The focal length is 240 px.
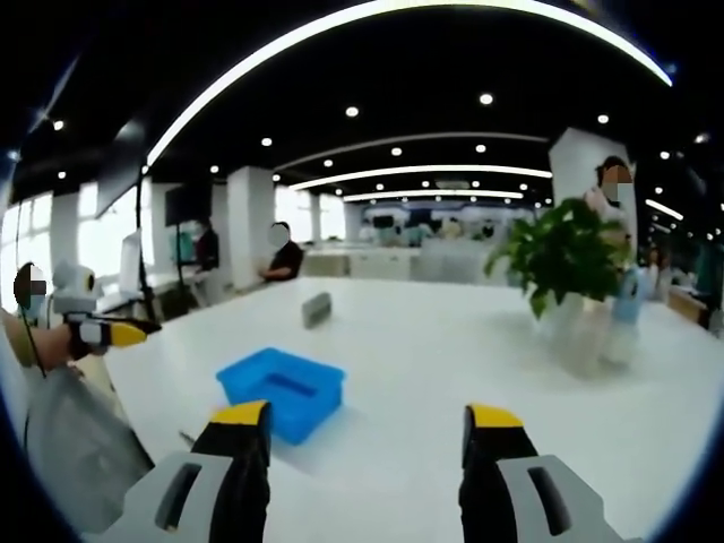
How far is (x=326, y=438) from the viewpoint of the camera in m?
0.256

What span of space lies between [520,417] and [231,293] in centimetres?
424.8

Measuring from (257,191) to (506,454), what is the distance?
4252mm

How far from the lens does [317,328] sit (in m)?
0.619

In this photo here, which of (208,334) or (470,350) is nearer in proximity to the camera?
(470,350)

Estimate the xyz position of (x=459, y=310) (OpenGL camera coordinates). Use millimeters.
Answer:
(296, -68, -710)

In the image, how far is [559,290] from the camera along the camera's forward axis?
14.73 inches

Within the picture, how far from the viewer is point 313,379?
1.141 ft

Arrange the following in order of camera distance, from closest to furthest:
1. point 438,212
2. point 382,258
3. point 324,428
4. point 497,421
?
point 497,421 → point 324,428 → point 382,258 → point 438,212

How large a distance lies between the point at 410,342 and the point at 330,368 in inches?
9.66

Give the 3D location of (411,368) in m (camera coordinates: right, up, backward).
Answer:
(0.084, -0.145, -0.417)

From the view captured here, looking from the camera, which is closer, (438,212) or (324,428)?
(324,428)

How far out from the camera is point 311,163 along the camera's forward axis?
168.97 inches

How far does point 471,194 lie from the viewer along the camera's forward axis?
4588mm

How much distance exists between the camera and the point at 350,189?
5.260 m

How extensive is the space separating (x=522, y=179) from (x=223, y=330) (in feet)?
18.788

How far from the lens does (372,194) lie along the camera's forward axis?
16.866ft

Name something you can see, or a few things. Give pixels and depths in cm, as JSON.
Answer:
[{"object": "container", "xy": [279, 391], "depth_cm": 34.3}]
